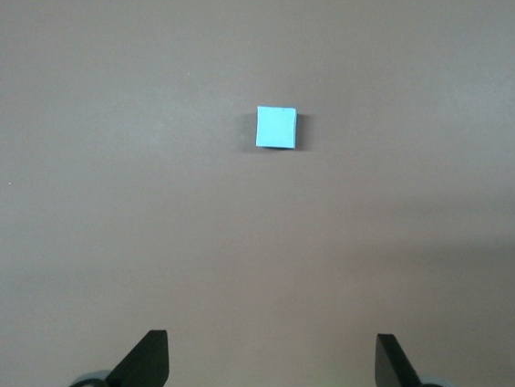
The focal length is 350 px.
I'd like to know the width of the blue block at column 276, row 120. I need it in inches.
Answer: 2.3 inches
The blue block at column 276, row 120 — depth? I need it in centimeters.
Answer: 54.4 centimeters
